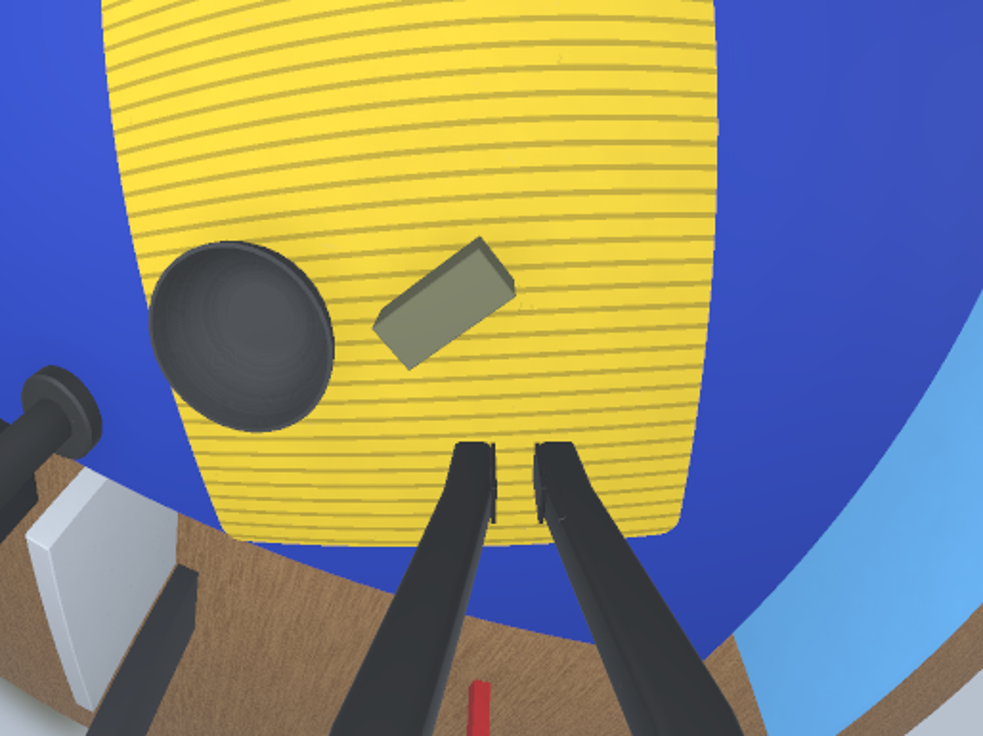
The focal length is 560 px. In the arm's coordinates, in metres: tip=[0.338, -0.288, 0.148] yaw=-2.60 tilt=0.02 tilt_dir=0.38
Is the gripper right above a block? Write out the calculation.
Block: pixel (444, 304)
Spot straight below the gripper: (501, 253)
Gap right in the picture ≈ -0.033 m
Gap up in the picture ≈ -0.022 m
Picture right, in the arm's axes = (cos(yaw), sin(yaw)) = (cos(-2.60), sin(-2.60)) = (-0.857, -0.516)
Picture up, in the arm's axes = (-sin(yaw), cos(yaw)) = (0.516, -0.857)
Move = gap right × picture right + gap up × picture up = -0.033 × (-0.857, -0.516) + (-0.022) × (0.516, -0.857) = (0.017, 0.036) m
New position = tip + move = (0.338, -0.288) + (0.017, 0.036) = (0.355, -0.252) m
Distance to move = √(0.017² + 0.036²) = 0.040 m
Lined up (within 0.02 m)? 0.040 ≥ 0.02, so no
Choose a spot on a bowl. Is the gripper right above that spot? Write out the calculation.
Bowl: pixel (241, 335)
Spot straight below the gripper: (501, 253)
Gap right in the picture ≈ -0.184 m
Gap up in the picture ≈ -0.057 m
Picture right, in the arm's axes = (cos(yaw), sin(yaw)) = (cos(-2.60), sin(-2.60)) = (-0.857, -0.516)
Picture up, in the arm's axes = (-sin(yaw), cos(yaw)) = (0.516, -0.857)
Move = gap right × picture right + gap up × picture up = -0.184 × (-0.857, -0.516) + (-0.057) × (0.516, -0.857) = (0.128, 0.144) m
New position = tip + move = (0.338, -0.288) + (0.128, 0.144) = (0.466, -0.144) m
Distance to move = √(0.128² + 0.144²) = 0.193 m
Lined up (within 0.02 m)? 0.193 ≥ 0.02, so no
